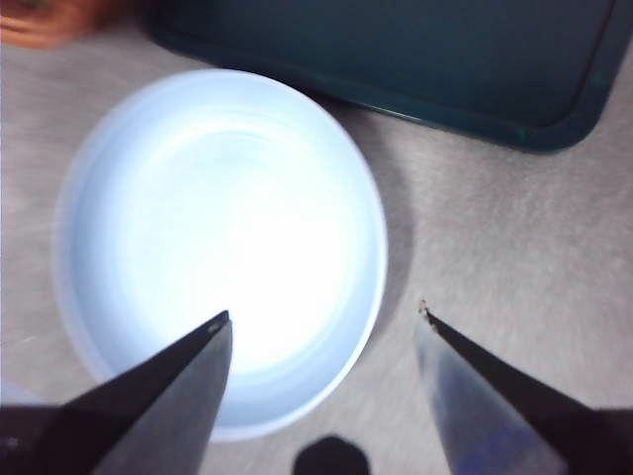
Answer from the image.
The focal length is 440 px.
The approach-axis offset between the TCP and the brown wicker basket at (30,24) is 153mm.
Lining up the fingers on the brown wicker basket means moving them 160mm left and 93mm up.
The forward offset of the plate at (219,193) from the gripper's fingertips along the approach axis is 147mm.
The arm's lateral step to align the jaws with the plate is 64mm left.
